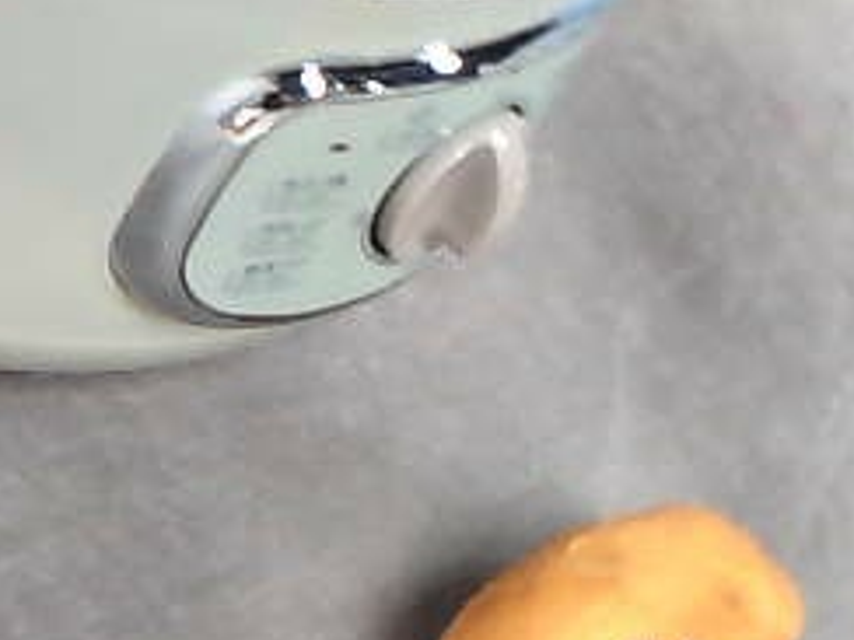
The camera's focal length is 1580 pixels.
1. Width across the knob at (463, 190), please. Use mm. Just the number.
37
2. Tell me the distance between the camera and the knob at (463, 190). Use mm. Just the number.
317
